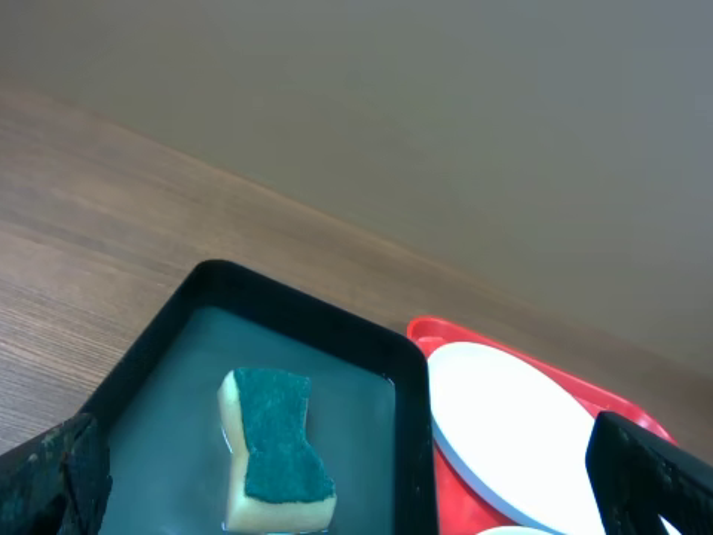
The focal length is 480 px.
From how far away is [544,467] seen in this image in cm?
38.6

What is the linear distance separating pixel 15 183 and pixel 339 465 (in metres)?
0.355

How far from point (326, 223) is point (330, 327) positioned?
24.9cm

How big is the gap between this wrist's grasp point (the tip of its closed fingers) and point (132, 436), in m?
0.210

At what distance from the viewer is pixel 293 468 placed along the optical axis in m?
0.253

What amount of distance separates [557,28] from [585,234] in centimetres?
24.9

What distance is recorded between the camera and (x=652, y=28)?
50.5cm

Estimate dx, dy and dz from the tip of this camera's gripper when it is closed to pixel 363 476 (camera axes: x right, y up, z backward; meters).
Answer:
(0.006, -0.098, -0.208)

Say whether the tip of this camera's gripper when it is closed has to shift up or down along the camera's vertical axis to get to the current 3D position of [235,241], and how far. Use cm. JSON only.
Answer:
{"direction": "up", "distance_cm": 5.9}

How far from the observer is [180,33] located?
53.0 centimetres

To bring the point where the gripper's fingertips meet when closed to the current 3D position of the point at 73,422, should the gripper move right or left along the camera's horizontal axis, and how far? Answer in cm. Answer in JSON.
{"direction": "left", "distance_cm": 4.9}

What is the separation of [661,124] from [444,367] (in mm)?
390

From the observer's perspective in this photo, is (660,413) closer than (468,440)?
No

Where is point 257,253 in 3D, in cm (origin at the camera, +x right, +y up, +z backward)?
(-9.7, 1.4, -47.4)

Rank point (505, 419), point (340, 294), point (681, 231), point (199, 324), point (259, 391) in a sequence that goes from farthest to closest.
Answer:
point (681, 231) → point (340, 294) → point (505, 419) → point (199, 324) → point (259, 391)

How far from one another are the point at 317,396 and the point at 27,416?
0.173 m

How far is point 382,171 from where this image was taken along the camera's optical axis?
1.947 ft

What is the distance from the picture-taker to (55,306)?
0.312m

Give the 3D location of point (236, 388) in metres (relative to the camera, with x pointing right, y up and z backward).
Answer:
(-0.071, -0.072, -0.285)

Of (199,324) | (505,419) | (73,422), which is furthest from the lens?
(505,419)

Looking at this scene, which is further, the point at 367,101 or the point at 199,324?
the point at 367,101

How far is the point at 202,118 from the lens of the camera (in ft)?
1.883

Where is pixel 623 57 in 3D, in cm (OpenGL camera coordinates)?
(28.7, 22.6, -51.9)

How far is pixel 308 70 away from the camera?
1.778 feet

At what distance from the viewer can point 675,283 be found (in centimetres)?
64.5

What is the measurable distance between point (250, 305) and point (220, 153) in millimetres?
294

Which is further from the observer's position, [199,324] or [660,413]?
[660,413]
